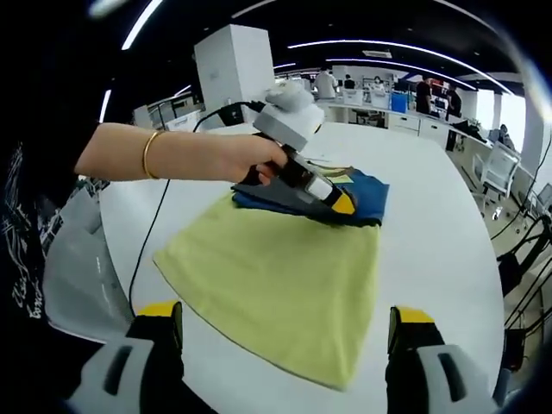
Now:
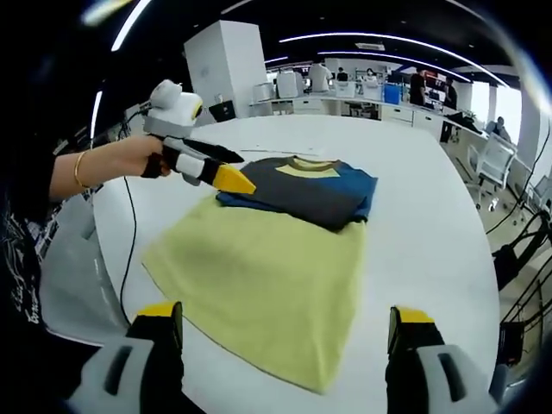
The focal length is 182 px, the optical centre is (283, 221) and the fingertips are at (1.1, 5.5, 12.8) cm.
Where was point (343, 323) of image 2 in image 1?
[363, 322]
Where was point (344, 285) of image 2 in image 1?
[362, 285]
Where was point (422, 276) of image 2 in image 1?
[431, 278]
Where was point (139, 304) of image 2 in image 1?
[145, 303]
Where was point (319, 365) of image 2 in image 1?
[341, 363]
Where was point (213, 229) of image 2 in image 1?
[230, 230]
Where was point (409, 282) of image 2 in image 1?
[419, 284]
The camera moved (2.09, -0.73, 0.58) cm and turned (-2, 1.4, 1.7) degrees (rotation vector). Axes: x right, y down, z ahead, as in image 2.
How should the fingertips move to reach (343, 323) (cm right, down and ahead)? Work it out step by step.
In image 1: (363, 322)
Lens distortion: too large to triangulate
Depth by eye ≈ 16.5 cm
Right of the camera ≈ 6.4 cm
Down from the camera ≈ 10.8 cm
From the fingertips = (right, down, depth) - fingertips = (6.4, 10.8, 16.5) - (1.1, 5.5, 12.8) = (5.3, 5.3, 3.7) cm
Between the fingers? no
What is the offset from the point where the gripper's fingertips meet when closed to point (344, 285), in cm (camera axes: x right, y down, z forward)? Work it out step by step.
In image 1: (362, 285)
Lens distortion: too large to triangulate
Depth by eye ≈ 19.8 cm
Right of the camera ≈ 7.2 cm
Down from the camera ≈ 7.5 cm
From the fingertips = (right, down, depth) - fingertips = (7.2, 7.5, 19.8) - (1.1, 5.5, 12.8) = (6.1, 2.0, 7.0) cm
Between the fingers? no
